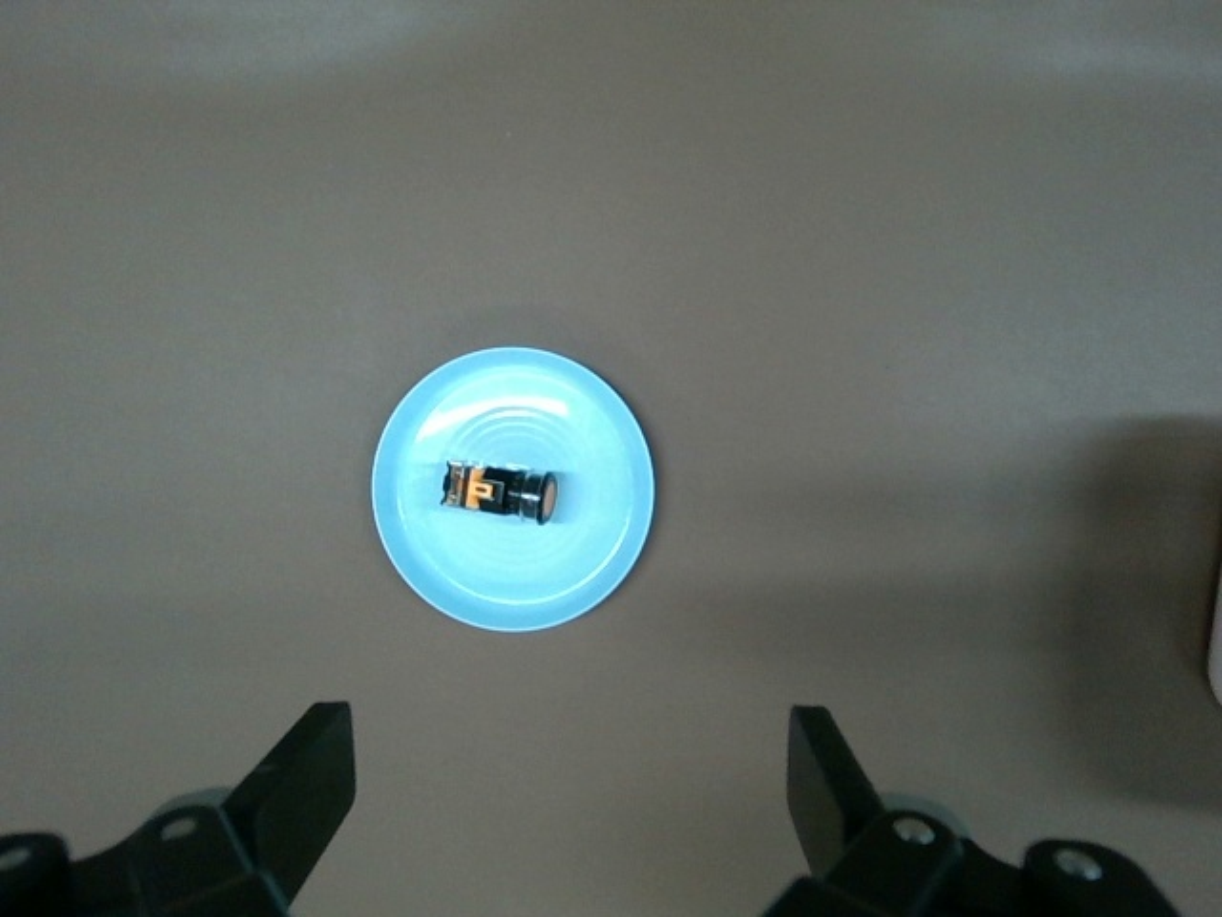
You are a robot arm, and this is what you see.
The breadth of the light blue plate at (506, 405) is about 18.6 cm.
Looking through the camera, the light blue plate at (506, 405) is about 49.1 cm away.
